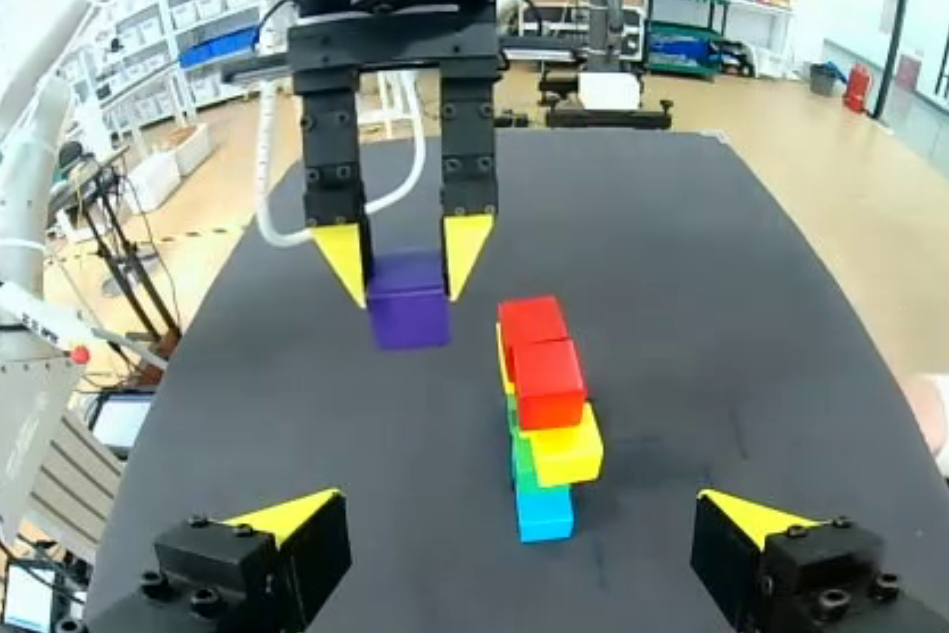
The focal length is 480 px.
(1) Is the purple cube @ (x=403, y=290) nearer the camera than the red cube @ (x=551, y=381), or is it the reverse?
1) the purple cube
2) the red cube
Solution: 1
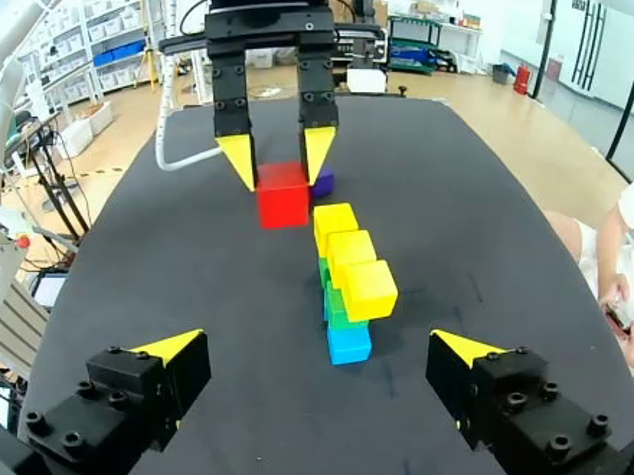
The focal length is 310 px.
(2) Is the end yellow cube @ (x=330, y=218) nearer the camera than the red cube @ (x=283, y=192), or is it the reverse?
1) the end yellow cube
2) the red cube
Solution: 2
